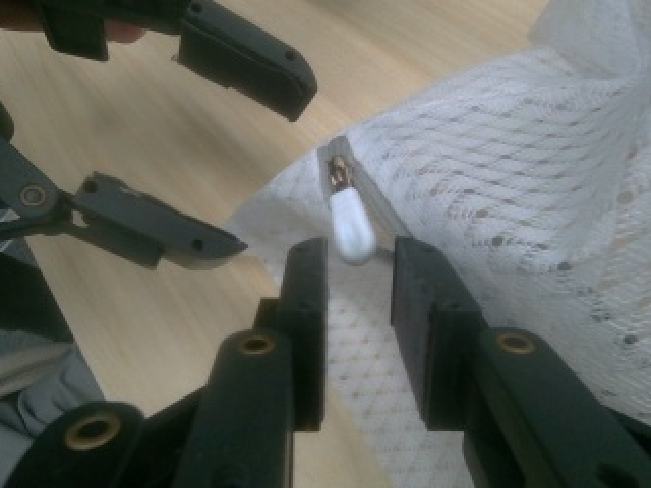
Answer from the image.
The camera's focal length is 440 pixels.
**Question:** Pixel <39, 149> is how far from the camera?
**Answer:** Roughly 241 millimetres.

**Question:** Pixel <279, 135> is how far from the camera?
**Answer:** Roughly 192 millimetres.

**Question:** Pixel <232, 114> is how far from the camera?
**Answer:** Roughly 204 millimetres.

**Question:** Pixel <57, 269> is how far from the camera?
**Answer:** Roughly 211 millimetres.

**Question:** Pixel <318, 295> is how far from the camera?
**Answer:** Roughly 79 millimetres.

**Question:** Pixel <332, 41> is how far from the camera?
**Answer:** Roughly 198 millimetres.

